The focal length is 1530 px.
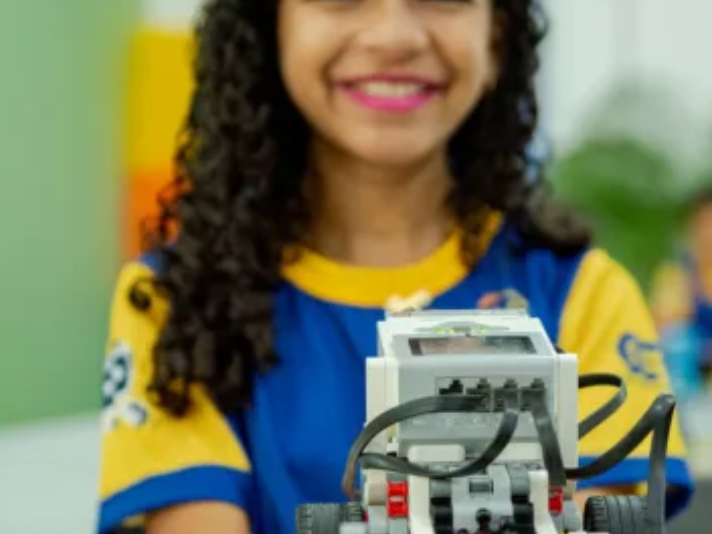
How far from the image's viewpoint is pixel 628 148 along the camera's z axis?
710cm

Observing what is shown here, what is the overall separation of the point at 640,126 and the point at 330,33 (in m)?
6.42

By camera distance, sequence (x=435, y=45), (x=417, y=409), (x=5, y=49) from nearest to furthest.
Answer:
(x=417, y=409) < (x=435, y=45) < (x=5, y=49)

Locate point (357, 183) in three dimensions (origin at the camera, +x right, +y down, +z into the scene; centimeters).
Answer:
(0, -7, 122)

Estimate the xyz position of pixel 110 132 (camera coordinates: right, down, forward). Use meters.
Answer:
(-0.95, -0.52, 6.10)

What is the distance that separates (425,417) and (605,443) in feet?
1.10

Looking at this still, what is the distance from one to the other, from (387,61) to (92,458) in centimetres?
379

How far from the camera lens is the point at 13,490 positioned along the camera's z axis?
409 cm

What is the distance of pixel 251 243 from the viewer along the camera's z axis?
1.19 meters

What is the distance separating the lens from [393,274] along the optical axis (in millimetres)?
1197

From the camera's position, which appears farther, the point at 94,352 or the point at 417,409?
the point at 94,352

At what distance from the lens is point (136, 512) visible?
3.75ft

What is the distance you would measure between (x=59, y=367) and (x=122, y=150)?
91cm

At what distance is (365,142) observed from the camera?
1102 mm

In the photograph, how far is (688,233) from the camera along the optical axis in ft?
22.8

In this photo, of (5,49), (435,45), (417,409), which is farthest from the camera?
(5,49)

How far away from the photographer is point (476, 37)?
1.11 meters

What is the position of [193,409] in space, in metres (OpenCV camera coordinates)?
(-0.12, 0.11, 1.15)

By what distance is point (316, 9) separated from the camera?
1115mm

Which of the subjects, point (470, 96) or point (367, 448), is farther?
point (470, 96)

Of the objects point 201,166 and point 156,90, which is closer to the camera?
point 201,166

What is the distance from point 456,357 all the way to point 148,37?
18.5ft

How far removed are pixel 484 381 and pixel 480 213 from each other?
504mm
